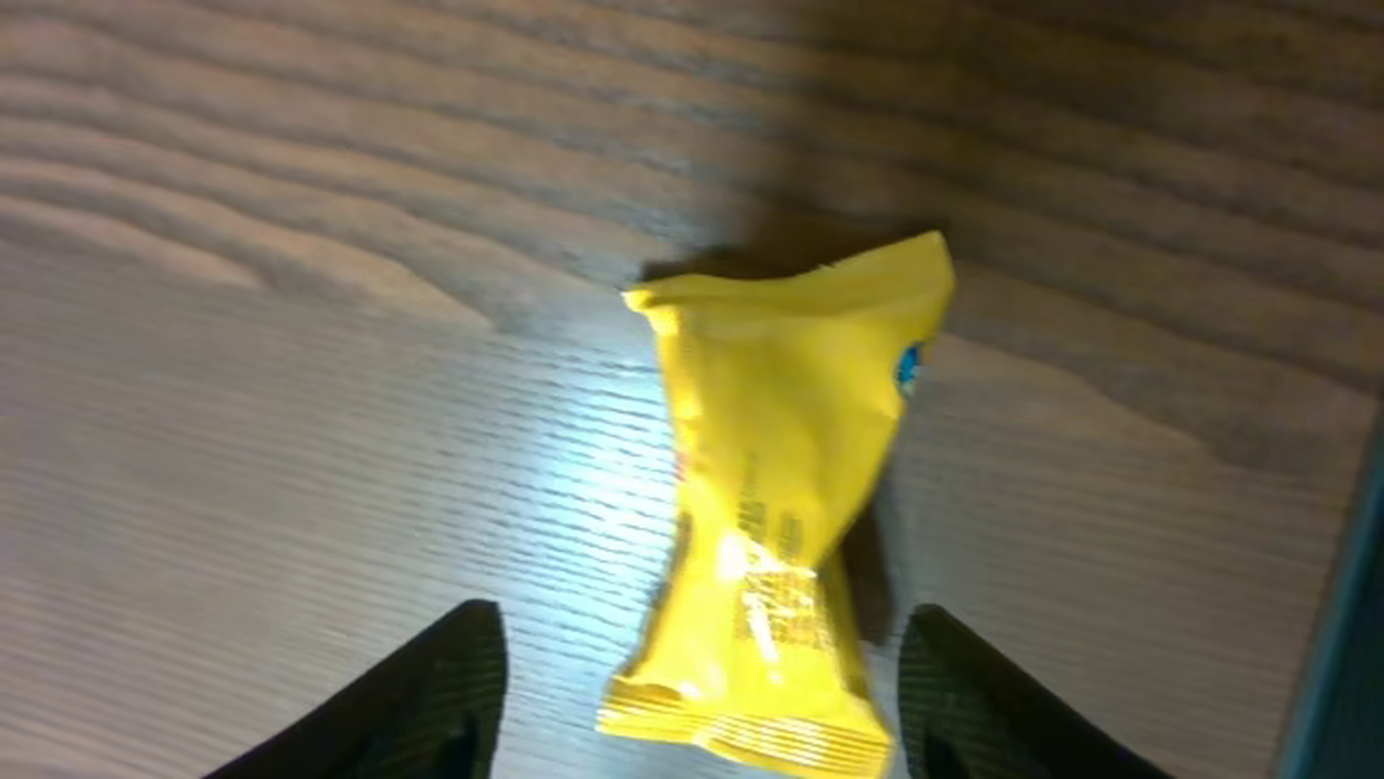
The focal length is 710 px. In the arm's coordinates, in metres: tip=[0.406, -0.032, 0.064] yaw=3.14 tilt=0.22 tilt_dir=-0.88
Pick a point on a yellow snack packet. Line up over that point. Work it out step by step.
Yellow snack packet: at (790, 353)
Going straight down, the gripper lands at: (718, 528)
Error right in the image ≈ 0.012 m
Error up in the image ≈ 0.031 m
Image right, in the arm's axes = (cos(yaw), sin(yaw)) = (cos(3.14), sin(3.14)) = (-1.000, 0.002)
Image up, in the arm's axes = (-sin(yaw), cos(yaw)) = (-0.002, -1.000)
Move = error right × image right + error up × image up = 0.012 × (-1.000, 0.002) + 0.031 × (-0.002, -1.000) = (-0.012, -0.031) m
Goal = tip + move = (0.406, -0.032) + (-0.012, -0.031) = (0.394, -0.063) m
Length of the move = √((-0.012)² + (-0.031)²) = 0.033 m
Lined up before moving (within 0.02 m)? 0.033 ≥ 0.02, so no
